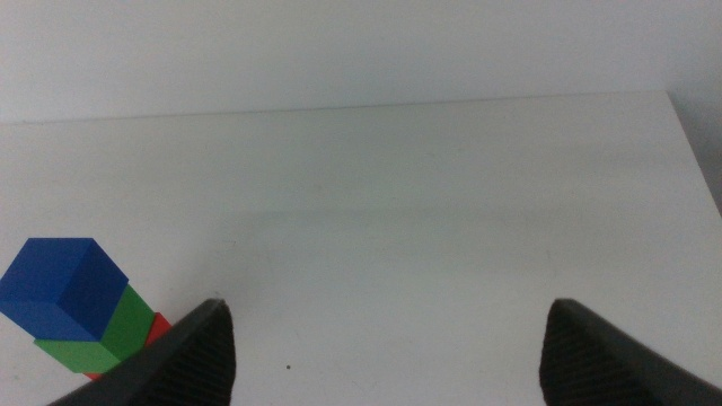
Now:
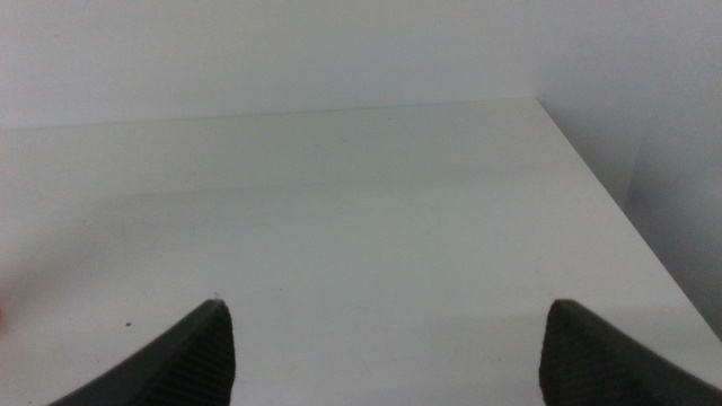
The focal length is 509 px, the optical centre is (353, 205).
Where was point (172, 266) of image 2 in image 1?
[314, 304]
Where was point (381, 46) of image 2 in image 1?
[501, 43]
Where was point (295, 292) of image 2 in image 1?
[423, 346]
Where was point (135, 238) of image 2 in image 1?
[279, 268]
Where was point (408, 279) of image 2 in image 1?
[526, 341]
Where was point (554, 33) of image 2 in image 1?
[698, 29]
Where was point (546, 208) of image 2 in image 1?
[666, 260]
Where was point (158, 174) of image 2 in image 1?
[285, 186]
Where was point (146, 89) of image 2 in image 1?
[263, 84]
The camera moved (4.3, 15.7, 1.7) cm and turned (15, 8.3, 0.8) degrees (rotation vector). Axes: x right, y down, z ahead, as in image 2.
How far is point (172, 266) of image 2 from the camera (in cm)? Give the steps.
In image 1: (314, 304)
Lens distortion: small
Corrected for the turn = (314, 304) rotated by (-15, -8.3, -0.8) degrees = (233, 459)
Shift in y = 459 - 266 = 193 px
Pixels from centre = 459 - 205 = 254 px
Depth = (focal length × move down - pixels from centre × move ahead) / shift = (509 × 15.7 - 254 × 1.7) / 193 = (7991.3 - 431.8) / 193 = 7559.5 / 193 = 39.2 cm
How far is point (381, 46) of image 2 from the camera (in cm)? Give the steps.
In image 1: (501, 43)
Lens distortion: small
Corrected for the turn = (501, 43) rotated by (-15, -8.3, -0.8) degrees = (417, 183)
Shift in y = 183 - 46 = 137 px
Pixels from centre = 183 - 205 = -22 px
Depth = (focal length × move down - pixels from centre × move ahead) / shift = (509 × 15.7 - (-22) × 1.7) / 137 = (7991.3 - (-37.4)) / 137 = 8028.7 / 137 = 58.6 cm
